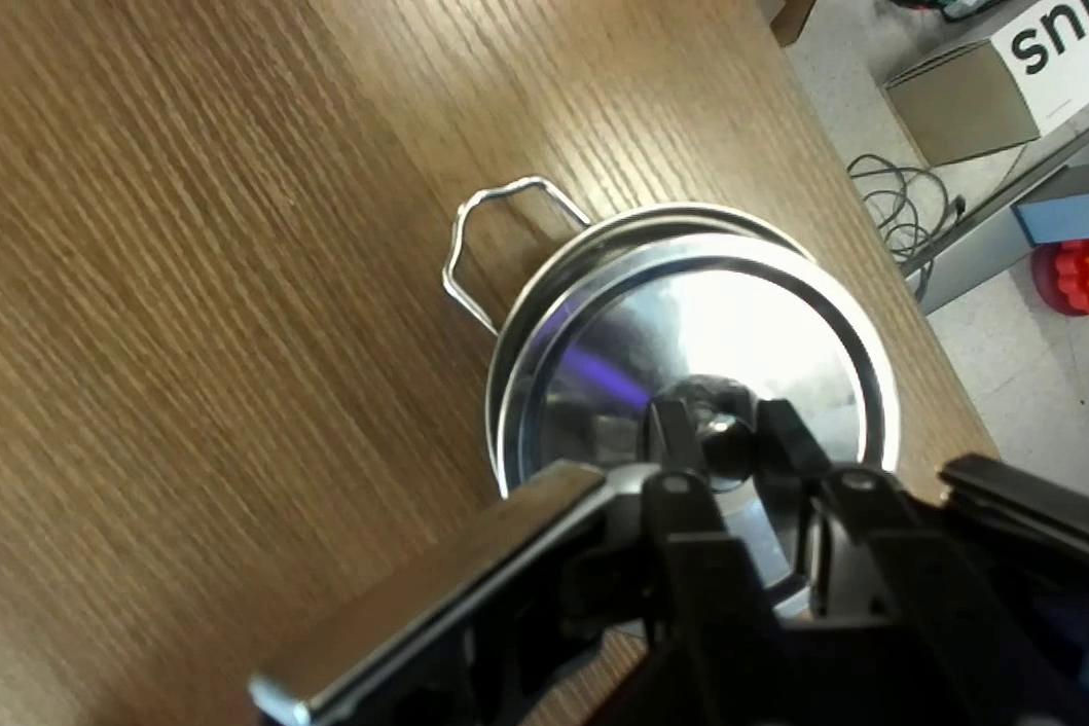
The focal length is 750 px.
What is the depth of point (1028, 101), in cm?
90.0
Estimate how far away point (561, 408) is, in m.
0.182
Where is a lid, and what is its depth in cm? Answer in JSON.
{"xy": [712, 315], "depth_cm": 17.9}
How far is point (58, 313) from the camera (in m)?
0.187
